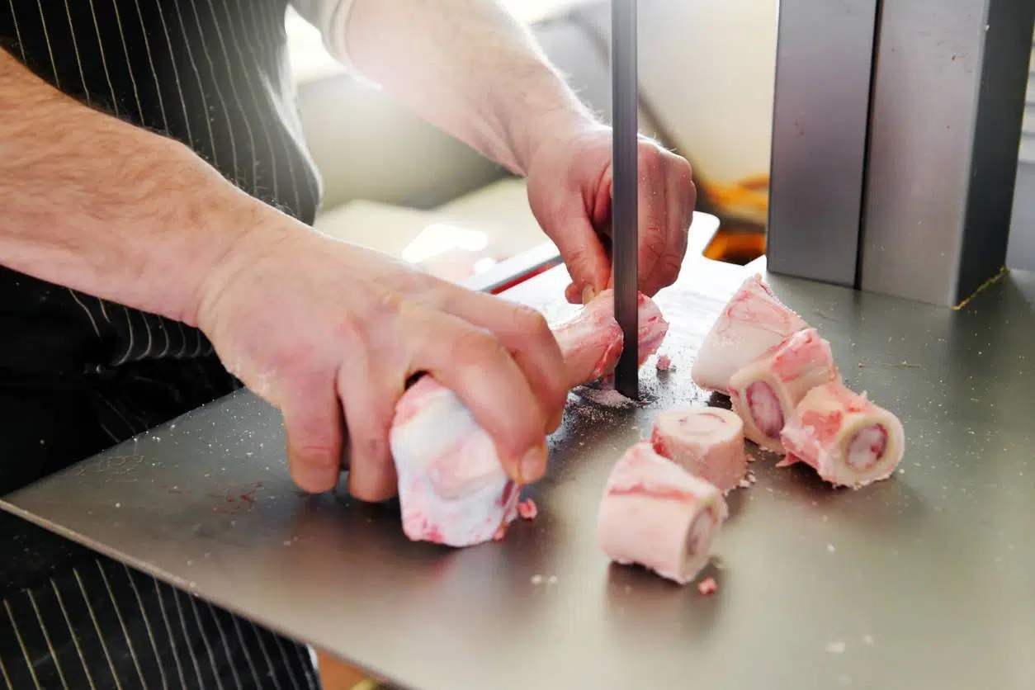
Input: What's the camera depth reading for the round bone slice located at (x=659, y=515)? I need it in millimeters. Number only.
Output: 632
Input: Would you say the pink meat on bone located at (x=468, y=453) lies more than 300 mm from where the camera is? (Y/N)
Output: Y
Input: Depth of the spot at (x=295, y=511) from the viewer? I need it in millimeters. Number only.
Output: 708
